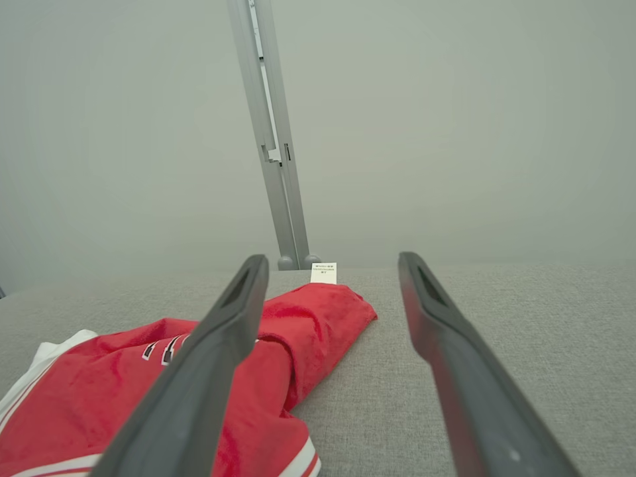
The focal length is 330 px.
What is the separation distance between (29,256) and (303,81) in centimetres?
96.8

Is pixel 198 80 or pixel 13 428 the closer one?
pixel 13 428

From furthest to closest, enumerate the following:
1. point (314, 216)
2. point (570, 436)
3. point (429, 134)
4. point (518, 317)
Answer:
point (314, 216), point (429, 134), point (518, 317), point (570, 436)

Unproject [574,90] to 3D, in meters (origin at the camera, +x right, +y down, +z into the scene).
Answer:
(0.449, -0.260, 0.551)

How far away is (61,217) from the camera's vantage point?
2.884 ft

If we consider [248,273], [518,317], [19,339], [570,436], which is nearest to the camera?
[248,273]

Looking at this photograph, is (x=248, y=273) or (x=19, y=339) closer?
(x=248, y=273)

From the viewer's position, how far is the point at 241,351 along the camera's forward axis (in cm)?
8.6

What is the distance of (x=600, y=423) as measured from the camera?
0.677 feet

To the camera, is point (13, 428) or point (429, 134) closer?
point (13, 428)

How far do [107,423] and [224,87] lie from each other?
0.616 meters

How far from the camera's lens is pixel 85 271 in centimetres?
94.2

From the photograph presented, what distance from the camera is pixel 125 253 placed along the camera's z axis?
2.908ft

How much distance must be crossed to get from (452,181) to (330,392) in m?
0.529

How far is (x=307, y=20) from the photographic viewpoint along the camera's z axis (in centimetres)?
58.5

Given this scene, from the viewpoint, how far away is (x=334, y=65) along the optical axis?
60.7cm

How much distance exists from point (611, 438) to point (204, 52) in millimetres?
782

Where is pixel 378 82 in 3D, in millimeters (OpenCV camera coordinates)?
(114, -292, 604)

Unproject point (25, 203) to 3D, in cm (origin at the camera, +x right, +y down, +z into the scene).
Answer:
(-80.5, -9.8, 88.3)

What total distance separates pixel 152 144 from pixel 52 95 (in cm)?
26.6

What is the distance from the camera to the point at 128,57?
2.203 ft

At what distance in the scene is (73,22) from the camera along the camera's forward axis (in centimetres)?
66.3

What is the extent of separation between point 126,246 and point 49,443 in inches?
28.89
